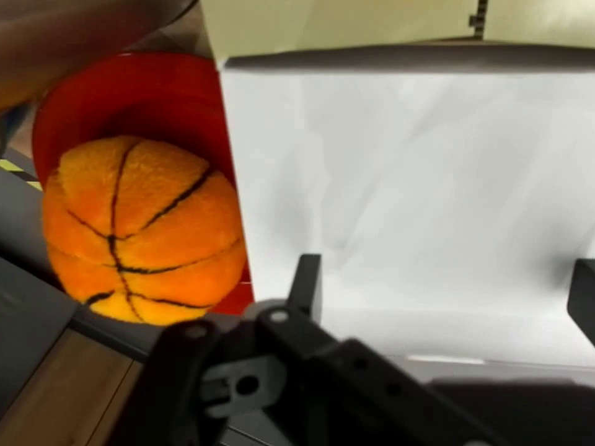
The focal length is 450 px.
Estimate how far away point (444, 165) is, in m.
0.147
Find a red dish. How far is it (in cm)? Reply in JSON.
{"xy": [144, 95], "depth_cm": 31.0}
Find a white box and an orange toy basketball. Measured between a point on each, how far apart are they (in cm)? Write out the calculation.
White box: pixel (458, 166), depth ≈ 14.6 cm
Orange toy basketball: pixel (142, 211), depth ≈ 28.1 cm
Offset across the image ≈ 16.8 cm
Depth offset = 28.1 - 14.6 = 13.5 cm
Straight-line distance = √(offset across the image² + depth offset²) = √(16.8² + 13.5²) = 21.6 cm
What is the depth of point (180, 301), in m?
0.310
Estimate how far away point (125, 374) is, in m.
2.116
